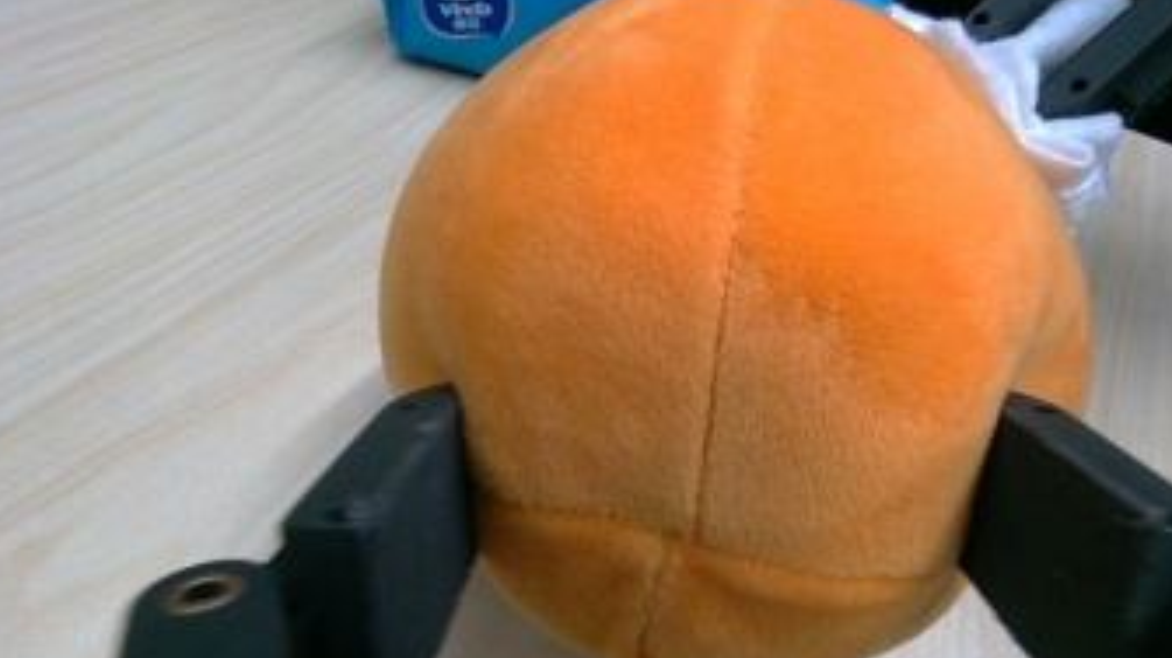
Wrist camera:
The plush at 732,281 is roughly 7.5 cm across.
